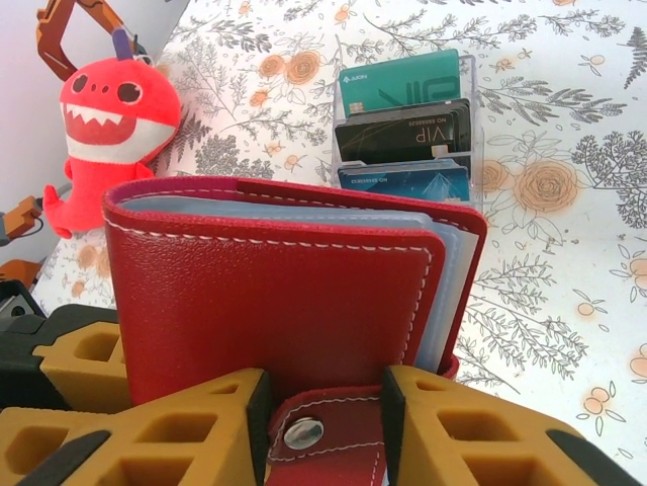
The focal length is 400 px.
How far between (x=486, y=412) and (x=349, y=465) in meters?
0.05

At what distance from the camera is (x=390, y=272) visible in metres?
0.07

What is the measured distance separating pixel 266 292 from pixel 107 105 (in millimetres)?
404

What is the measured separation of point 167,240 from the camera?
72 millimetres

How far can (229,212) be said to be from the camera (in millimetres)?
80

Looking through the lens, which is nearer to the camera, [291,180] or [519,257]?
[519,257]

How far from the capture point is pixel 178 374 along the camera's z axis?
3.56 inches

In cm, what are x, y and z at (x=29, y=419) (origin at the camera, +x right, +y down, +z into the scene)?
(-6.9, 4.2, 9.3)

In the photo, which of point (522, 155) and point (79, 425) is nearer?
point (79, 425)

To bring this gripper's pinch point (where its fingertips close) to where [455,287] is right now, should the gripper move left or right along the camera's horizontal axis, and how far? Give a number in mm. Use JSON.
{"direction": "right", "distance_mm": 28}

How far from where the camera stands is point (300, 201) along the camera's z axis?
8.9cm

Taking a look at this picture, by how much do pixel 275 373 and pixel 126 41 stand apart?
454 mm

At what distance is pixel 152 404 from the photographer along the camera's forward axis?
73 millimetres

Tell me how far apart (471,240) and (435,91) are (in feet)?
0.74

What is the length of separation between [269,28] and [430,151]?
278 mm

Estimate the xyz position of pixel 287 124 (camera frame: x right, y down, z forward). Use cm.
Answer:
(-3.7, -11.8, 40.0)

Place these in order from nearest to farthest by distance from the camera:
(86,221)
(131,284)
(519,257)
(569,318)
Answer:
(131,284) < (569,318) < (519,257) < (86,221)

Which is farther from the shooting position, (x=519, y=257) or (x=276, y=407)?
(x=519, y=257)

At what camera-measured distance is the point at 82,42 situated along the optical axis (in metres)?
0.52

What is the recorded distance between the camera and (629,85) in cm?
28.0

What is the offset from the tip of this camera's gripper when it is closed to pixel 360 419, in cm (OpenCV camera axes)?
(0.8, 0.9, 0.3)

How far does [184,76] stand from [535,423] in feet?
1.72

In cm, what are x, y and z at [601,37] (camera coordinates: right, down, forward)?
(20.7, -15.3, 29.6)

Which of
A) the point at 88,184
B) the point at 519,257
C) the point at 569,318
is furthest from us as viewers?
the point at 88,184

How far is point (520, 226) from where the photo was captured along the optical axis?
0.29 metres

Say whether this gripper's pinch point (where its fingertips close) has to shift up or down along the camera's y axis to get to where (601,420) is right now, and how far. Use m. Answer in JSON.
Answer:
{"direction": "down", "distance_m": 0.074}

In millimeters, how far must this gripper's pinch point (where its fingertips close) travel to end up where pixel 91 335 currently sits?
76
